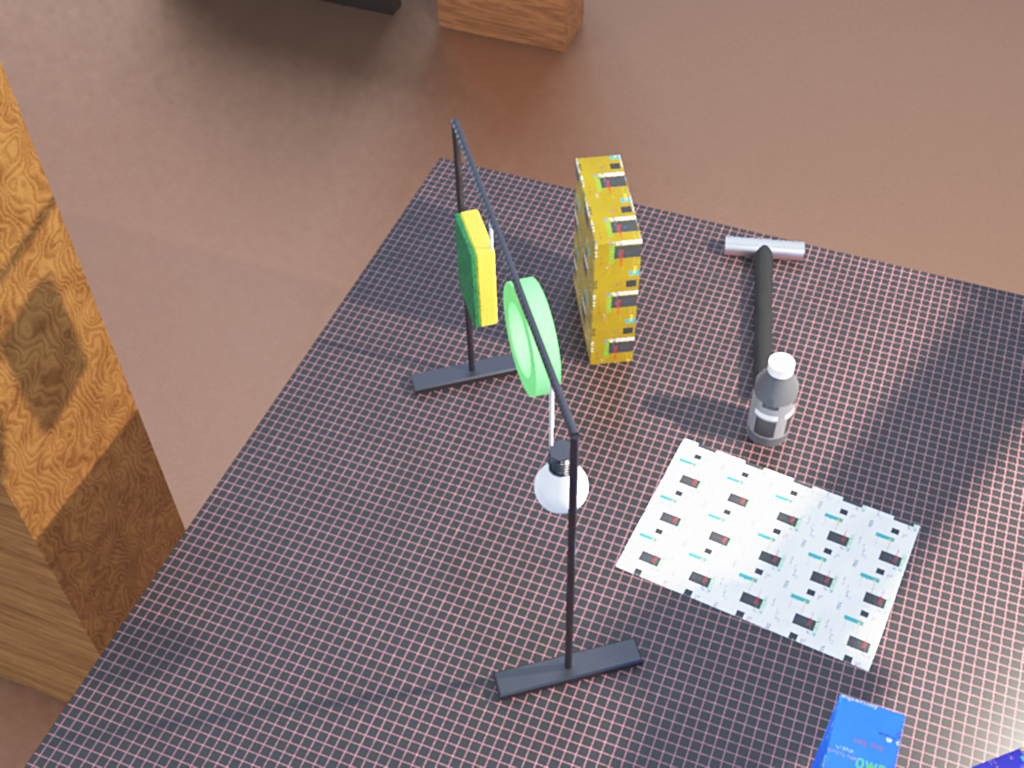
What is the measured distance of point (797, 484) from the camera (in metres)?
1.467

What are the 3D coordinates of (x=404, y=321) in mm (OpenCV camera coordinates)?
(-148, -86, 1663)

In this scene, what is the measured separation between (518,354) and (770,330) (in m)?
0.523

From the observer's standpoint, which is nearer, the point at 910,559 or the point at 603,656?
the point at 603,656

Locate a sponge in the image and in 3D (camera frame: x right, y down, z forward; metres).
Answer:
[476,268], at (-0.036, -0.118, 1.234)

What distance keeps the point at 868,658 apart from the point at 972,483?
0.946ft

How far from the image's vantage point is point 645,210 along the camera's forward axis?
1.805 m

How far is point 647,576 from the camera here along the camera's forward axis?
1386 millimetres

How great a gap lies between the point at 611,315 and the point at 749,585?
1.255ft

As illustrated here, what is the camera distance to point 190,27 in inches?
137.74

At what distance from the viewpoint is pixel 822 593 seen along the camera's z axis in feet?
4.483

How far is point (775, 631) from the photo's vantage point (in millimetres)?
1336

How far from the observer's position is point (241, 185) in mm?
3023

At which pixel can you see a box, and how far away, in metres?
[606,258], 1.460 metres

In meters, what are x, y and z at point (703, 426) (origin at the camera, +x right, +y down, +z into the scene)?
(0.242, 0.054, 1.530)

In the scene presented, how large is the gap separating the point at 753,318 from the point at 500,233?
0.598 meters

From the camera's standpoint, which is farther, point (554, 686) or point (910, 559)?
point (910, 559)

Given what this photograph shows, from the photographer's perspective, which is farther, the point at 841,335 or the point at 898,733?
the point at 841,335

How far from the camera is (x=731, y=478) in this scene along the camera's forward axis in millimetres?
1475
